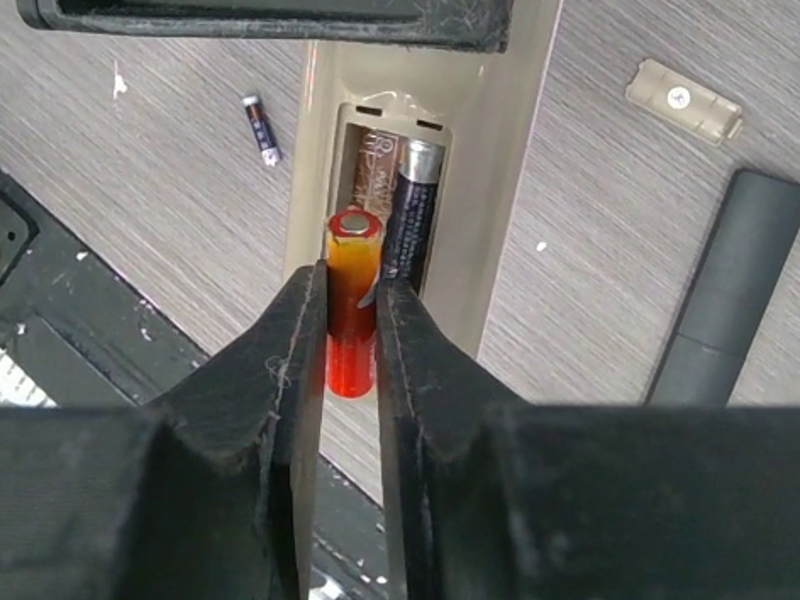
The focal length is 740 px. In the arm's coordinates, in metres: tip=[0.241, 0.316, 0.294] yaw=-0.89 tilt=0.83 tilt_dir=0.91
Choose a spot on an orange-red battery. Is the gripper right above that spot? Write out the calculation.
Orange-red battery: pixel (353, 227)
Where the gripper would land: (350, 287)
Error right in the picture ≈ 0.004 m
Error up in the picture ≈ 0.014 m
Picture right, in the arm's axes = (cos(yaw), sin(yaw)) = (cos(-0.89), sin(-0.89)) = (0.629, -0.777)
Picture up, in the arm's axes = (-sin(yaw), cos(yaw)) = (0.777, 0.629)
Move = error right × picture right + error up × picture up = 0.004 × (0.629, -0.777) + 0.014 × (0.777, 0.629) = (0.013, 0.006) m
Goal = tip + move = (0.241, 0.316) + (0.013, 0.006) = (0.254, 0.322) m
Distance to move = √(0.013² + 0.006²) = 0.014 m
Lined up (within 0.02 m)? 0.014 < 0.02, so yes
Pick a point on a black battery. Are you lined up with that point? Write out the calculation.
Black battery: pixel (417, 172)
Where the gripper would land: (350, 287)
Error right in the picture ≈ 0.012 m
Error up in the picture ≈ 0.023 m
Picture right, in the arm's axes = (cos(yaw), sin(yaw)) = (cos(-0.89), sin(-0.89)) = (0.629, -0.777)
Picture up, in the arm's axes = (-sin(yaw), cos(yaw)) = (0.777, 0.629)
Move = error right × picture right + error up × picture up = 0.012 × (0.629, -0.777) + 0.023 × (0.777, 0.629) = (0.025, 0.005) m
Goal = tip + move = (0.241, 0.316) + (0.025, 0.005) = (0.266, 0.321) m
Distance to move = √(0.025² + 0.005²) = 0.025 m
Lined up (within 0.02 m)? 0.025 ≥ 0.02, so no
